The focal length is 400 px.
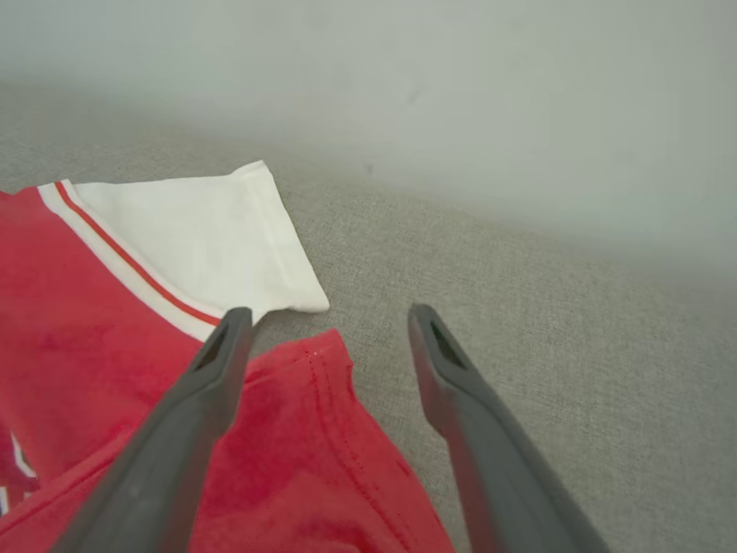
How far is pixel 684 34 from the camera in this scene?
10.24 inches

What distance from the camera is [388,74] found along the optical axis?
32.6cm

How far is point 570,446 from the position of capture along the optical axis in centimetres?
18.8

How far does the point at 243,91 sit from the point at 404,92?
0.156 meters

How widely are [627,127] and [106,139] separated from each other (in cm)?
38.4

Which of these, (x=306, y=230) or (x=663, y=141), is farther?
(x=663, y=141)

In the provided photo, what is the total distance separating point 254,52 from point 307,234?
212 millimetres

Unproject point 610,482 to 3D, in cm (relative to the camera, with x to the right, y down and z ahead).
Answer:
(10.8, 9.3, 18.1)

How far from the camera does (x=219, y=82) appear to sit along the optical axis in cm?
36.6

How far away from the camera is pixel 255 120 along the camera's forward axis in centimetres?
38.7

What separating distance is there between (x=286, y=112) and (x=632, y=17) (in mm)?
276

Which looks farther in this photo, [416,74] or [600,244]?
[600,244]

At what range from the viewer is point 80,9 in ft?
1.123

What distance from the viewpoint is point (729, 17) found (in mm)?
247

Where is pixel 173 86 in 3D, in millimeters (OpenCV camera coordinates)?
(-196, -191, 381)

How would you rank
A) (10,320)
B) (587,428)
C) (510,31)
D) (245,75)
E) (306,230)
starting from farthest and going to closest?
(245,75) → (510,31) → (306,230) → (587,428) → (10,320)

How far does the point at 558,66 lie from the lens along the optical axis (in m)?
0.292

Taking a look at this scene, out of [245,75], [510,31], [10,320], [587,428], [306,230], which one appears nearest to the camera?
[10,320]

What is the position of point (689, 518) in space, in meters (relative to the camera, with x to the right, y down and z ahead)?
(0.144, 0.108, 0.179)

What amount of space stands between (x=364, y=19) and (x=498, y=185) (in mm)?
183

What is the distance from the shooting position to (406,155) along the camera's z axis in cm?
37.5

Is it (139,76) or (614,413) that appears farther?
(139,76)

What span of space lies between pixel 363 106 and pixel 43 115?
24.8 centimetres
